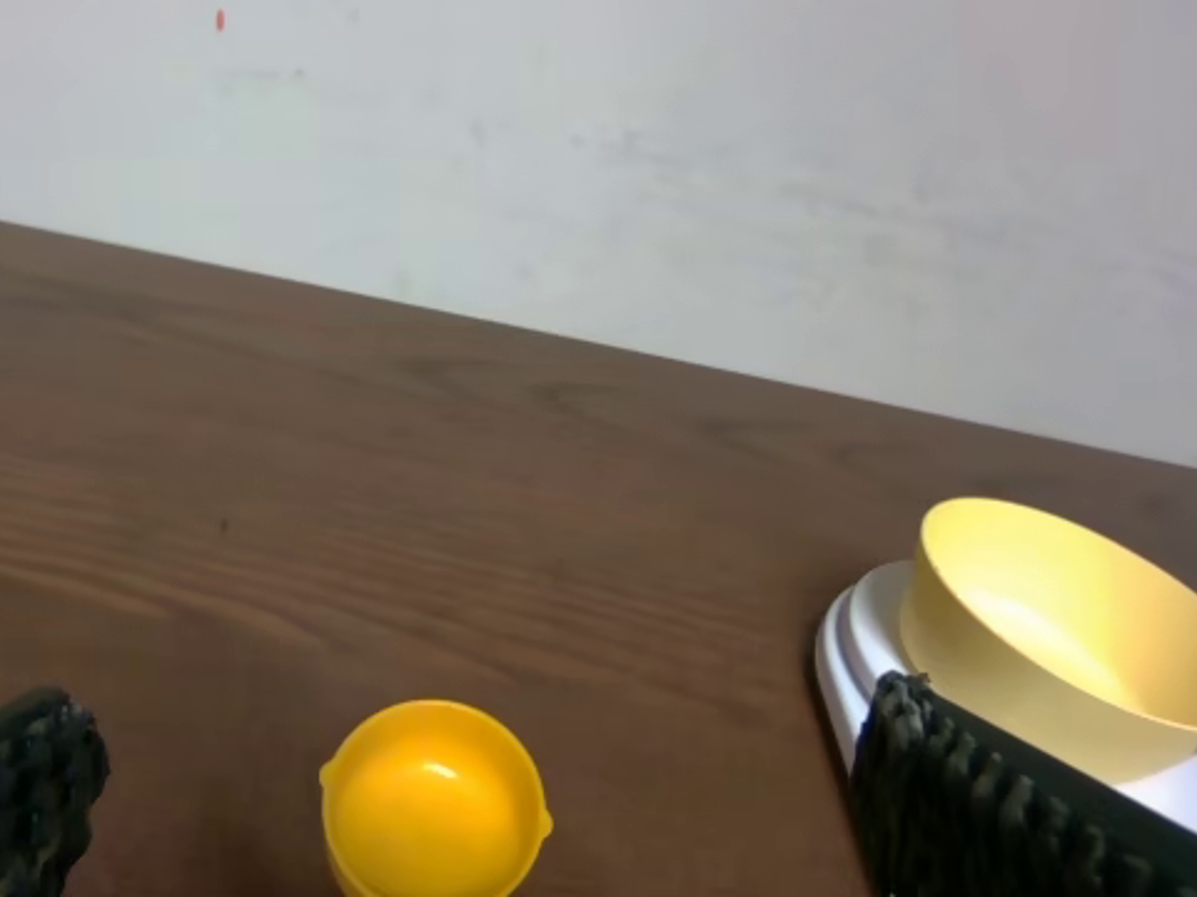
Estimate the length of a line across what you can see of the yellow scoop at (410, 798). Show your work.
Real size: about 6.4 cm
Edges: (325, 798), (542, 798)
Size in pixels = 542 - 325 = 217 px
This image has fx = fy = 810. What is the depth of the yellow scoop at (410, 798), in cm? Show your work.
Distance = focal length * real size / size in pixels = 810 * 6.4 / 217 = 23.9 cm
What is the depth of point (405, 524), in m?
0.388
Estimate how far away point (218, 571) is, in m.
0.336
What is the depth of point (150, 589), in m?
0.320
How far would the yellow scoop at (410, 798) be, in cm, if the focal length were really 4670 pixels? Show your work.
Distance = focal length * real size / size in pixels = 4670 * 6.4 / 217 = 137.7 cm
